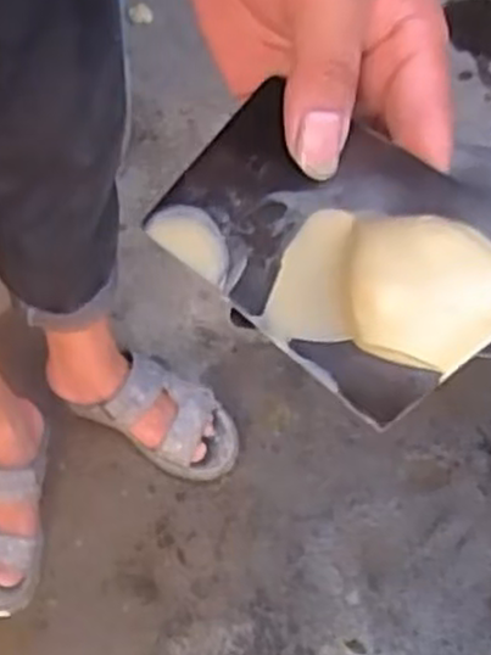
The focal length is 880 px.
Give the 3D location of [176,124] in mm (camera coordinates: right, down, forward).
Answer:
(-104, -288, 1338)

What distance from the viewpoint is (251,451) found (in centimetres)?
108.2

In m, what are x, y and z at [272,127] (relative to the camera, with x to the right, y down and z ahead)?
(0.009, -0.070, 0.331)

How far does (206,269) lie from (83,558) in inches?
29.75

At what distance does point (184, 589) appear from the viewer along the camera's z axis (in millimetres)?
992

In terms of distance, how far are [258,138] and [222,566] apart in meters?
0.755

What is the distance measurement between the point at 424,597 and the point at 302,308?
2.579 feet

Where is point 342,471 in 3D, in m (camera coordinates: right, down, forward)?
(0.118, 0.177, 1.066)

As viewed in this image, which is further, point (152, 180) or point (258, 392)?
point (152, 180)

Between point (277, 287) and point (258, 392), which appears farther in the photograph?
point (258, 392)

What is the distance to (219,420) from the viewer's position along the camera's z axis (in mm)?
1051

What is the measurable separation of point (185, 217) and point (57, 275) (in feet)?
1.798

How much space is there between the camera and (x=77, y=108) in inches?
28.01

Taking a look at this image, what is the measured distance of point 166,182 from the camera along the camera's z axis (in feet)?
4.276

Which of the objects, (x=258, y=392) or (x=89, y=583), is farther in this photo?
(x=258, y=392)

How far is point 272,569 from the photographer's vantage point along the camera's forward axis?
99.7 cm

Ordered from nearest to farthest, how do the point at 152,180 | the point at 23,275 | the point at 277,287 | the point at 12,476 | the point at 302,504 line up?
1. the point at 277,287
2. the point at 23,275
3. the point at 12,476
4. the point at 302,504
5. the point at 152,180

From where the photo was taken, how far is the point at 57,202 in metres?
0.787

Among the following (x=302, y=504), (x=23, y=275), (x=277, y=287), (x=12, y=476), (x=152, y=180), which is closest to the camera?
(x=277, y=287)

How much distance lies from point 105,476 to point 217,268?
77.9 centimetres

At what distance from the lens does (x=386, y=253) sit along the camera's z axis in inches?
10.88

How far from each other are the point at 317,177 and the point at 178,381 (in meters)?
0.775

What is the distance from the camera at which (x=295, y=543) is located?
3.312 ft
